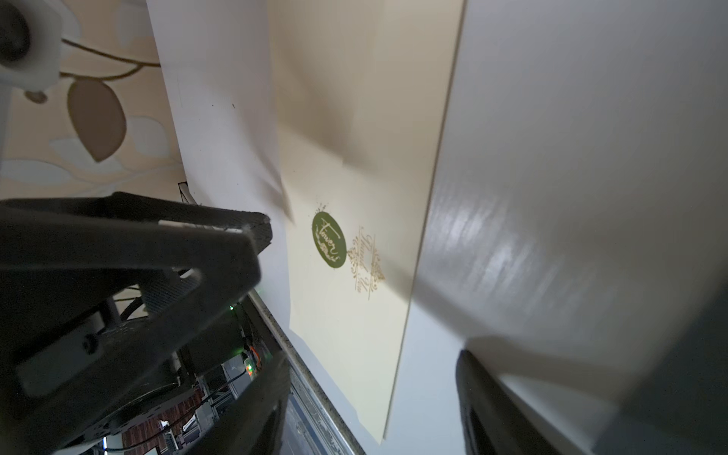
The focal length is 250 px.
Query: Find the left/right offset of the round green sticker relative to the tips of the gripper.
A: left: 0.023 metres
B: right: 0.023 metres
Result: A
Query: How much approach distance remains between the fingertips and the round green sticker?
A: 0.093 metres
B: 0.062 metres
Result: B
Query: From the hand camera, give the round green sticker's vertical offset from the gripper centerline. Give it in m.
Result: up: 0.015 metres
